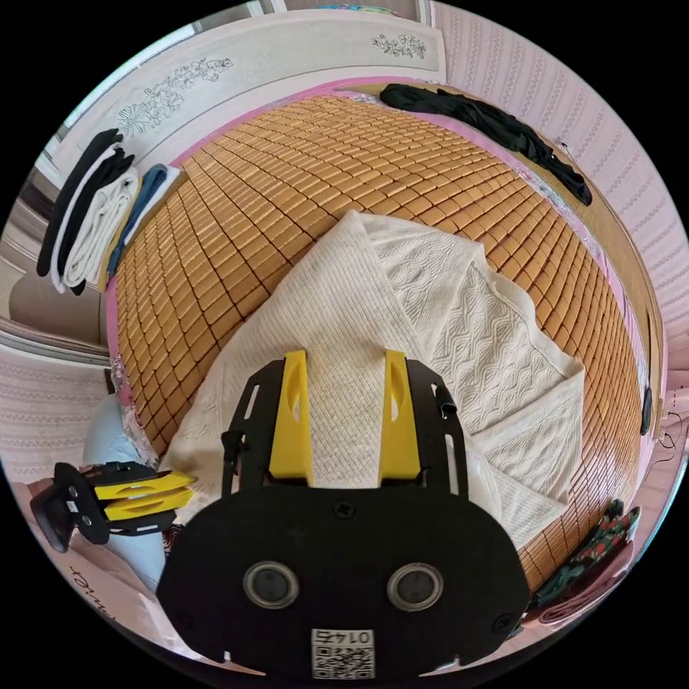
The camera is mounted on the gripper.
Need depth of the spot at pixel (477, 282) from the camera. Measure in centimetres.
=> Around 19.5 centimetres
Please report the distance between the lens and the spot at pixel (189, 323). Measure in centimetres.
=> Around 21.6 centimetres
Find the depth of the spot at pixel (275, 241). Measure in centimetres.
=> Around 22.4 centimetres
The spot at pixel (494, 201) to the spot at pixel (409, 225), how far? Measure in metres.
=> Around 0.199 metres
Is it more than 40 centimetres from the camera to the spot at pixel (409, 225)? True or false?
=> False
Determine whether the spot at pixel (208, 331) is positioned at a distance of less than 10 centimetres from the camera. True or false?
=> False
